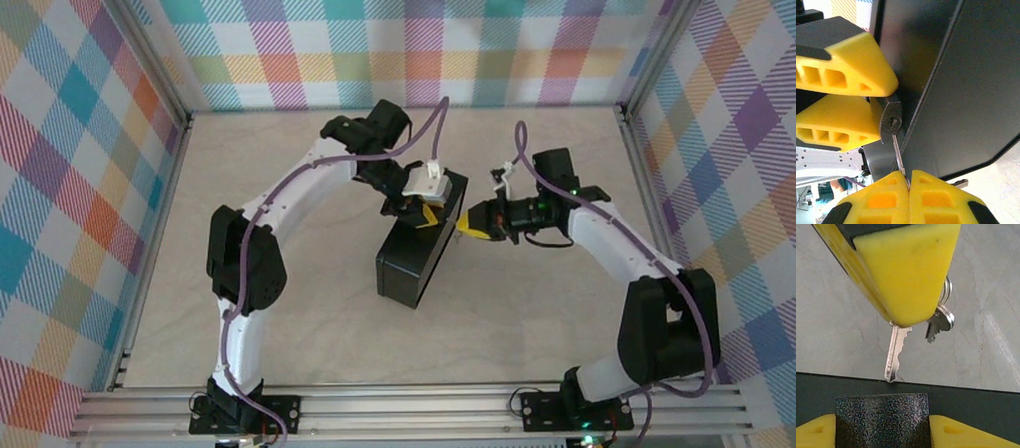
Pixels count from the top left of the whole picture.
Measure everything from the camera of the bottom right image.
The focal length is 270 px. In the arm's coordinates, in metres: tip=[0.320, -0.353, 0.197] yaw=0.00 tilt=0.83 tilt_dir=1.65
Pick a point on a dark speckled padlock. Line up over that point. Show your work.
Dark speckled padlock: pixel (882, 436)
Spot straight below the gripper: (885, 432)
Offset right in the image ~ 0.001 m
Offset up in the image ~ -0.001 m
Image right, in the arm's axes = (cos(yaw), sin(yaw)) = (cos(0.00), sin(0.00)) = (1.000, 0.000)
Image up, in the arm's axes = (-sin(yaw), cos(yaw)) = (0.000, 1.000)
Move = offset right * image right + offset up * image up = 0.001 * (1.000, 0.000) + (-0.001) * (0.000, 1.000) = (0.001, -0.001) m
Goal = tip + move = (0.320, -0.353) + (0.001, -0.001) = (0.321, -0.354) m
Length of the move = sqrt(0.001**2 + (-0.001)**2) = 0.001 m
Lined up to begin with (within 0.02 m)? 0.001 < 0.02, so yes
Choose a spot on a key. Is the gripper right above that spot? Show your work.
Key: pixel (898, 351)
Spot straight below the gripper: (885, 432)
Offset right in the image ~ 0.006 m
Offset up in the image ~ 0.028 m
Image right, in the arm's axes = (cos(yaw), sin(yaw)) = (cos(0.00), sin(0.00)) = (1.000, 0.000)
Image up, in the arm's axes = (-sin(yaw), cos(yaw)) = (0.000, 1.000)
Move = offset right * image right + offset up * image up = 0.006 * (1.000, 0.000) + 0.028 * (0.000, 1.000) = (0.006, 0.028) m
Goal = tip + move = (0.320, -0.353) + (0.006, 0.028) = (0.326, -0.325) m
Length of the move = sqrt(0.006**2 + 0.028**2) = 0.029 m
Lined up (within 0.02 m)? 0.029 >= 0.02, so no
